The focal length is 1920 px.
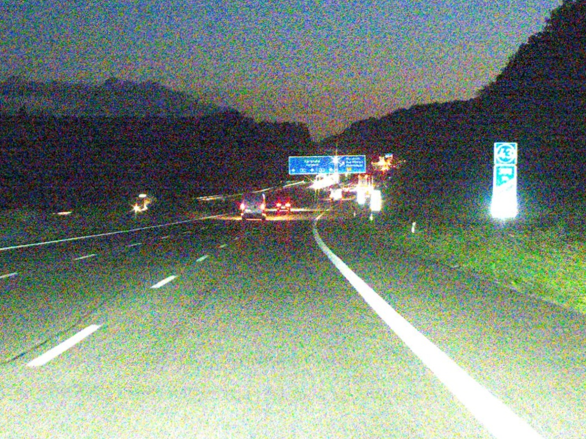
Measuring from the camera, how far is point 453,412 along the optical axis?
580 inches

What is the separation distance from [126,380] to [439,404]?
3.34 m

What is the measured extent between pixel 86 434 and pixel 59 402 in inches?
85.6

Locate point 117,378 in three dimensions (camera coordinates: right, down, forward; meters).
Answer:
(-1.60, 1.44, 17.47)

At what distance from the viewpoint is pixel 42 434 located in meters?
13.0

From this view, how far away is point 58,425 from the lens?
1352 cm

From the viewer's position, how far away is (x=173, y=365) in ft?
62.7

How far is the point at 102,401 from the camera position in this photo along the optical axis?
1530 centimetres

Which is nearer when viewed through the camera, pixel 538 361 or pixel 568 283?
pixel 538 361

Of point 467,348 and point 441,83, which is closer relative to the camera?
point 467,348

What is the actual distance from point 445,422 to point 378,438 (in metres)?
1.12

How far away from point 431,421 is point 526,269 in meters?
27.8

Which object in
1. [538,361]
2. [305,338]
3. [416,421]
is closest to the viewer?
[416,421]

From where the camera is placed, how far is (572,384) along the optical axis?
17249 mm

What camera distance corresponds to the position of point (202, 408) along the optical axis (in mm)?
14863

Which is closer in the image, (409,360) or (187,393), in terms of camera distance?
(187,393)

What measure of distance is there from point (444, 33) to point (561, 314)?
1158 inches

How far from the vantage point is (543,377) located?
59.0 ft

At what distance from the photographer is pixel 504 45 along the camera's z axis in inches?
2252

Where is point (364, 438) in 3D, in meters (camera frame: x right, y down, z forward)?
(0.48, 1.48, 13.03)

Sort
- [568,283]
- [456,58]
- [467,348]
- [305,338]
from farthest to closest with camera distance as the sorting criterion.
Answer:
[456,58]
[568,283]
[305,338]
[467,348]

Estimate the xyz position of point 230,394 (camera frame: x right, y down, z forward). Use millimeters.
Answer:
(-516, 1456, 16031)

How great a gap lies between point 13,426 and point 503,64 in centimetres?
4487
